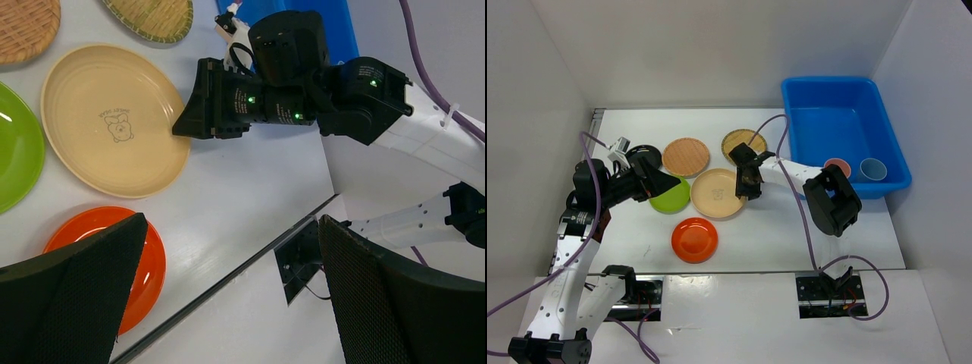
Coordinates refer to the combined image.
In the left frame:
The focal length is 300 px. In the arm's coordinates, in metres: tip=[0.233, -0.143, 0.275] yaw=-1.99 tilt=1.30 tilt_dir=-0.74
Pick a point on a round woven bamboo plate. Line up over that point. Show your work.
Round woven bamboo plate: at (148, 15)
Spot straight below the gripper: (55, 242)
Offset right in the image: about 0.063 m
Offset up in the image: about 0.339 m
Image right, in the arm's axes = (cos(yaw), sin(yaw)) = (cos(-1.99), sin(-1.99)) = (-0.407, -0.913)
Image up, in the arm's axes = (-sin(yaw), cos(yaw)) = (0.913, -0.407)
Move = offset right * image right + offset up * image up = 0.063 * (-0.407, -0.913) + 0.339 * (0.913, -0.407) = (0.284, -0.195) m
Target = tip + move = (0.233, -0.143) + (0.284, -0.195) = (0.517, -0.338) m
Distance to move = sqrt(0.284^2 + (-0.195)^2) = 0.345 m
Lined up to begin with (within 0.02 m)? 0.345 >= 0.02, so no
